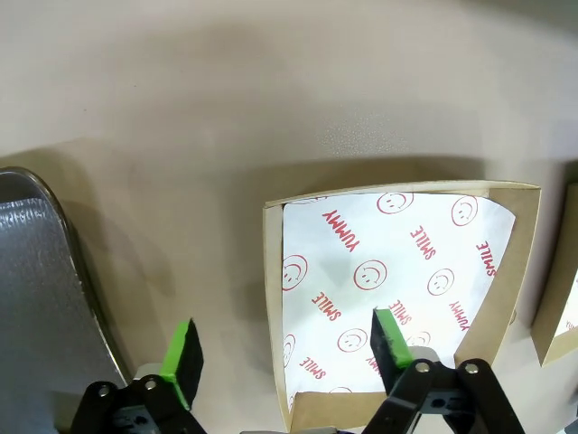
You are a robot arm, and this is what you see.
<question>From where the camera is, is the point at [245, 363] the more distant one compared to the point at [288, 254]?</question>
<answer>Yes.</answer>
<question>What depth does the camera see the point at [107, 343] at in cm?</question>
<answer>14.0</answer>
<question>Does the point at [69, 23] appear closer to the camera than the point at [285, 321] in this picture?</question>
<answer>Yes.</answer>
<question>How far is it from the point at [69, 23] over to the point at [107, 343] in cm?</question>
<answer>15.8</answer>
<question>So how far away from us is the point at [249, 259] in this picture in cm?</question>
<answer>15.5</answer>
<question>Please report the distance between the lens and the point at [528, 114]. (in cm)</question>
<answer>14.1</answer>
